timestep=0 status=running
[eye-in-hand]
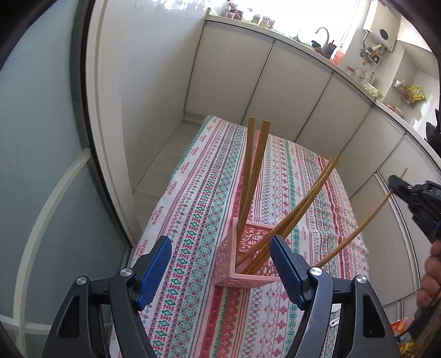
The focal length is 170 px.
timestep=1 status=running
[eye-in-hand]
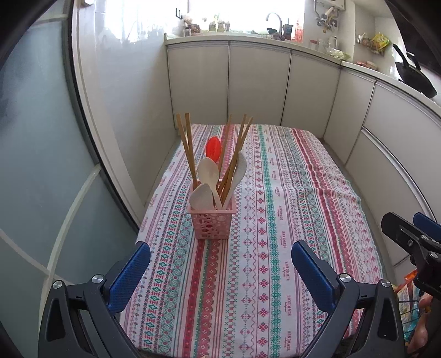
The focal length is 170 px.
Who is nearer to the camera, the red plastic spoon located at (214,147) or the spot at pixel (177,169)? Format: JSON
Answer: {"value": "red plastic spoon located at (214,147)"}
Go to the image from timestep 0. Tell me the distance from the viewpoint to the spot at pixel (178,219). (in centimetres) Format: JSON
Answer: {"value_cm": 30.2}
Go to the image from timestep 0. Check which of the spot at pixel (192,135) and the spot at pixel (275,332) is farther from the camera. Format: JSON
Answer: {"value": "spot at pixel (192,135)"}
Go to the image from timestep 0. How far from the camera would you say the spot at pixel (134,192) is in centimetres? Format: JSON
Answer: {"value_cm": 68.3}
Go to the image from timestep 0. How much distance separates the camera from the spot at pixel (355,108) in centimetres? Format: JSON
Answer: {"value_cm": 78.5}
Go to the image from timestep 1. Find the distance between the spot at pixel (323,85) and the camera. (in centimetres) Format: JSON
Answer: {"value_cm": 87.8}
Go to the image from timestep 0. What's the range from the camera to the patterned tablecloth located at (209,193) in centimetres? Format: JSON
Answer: {"value_cm": 36.9}
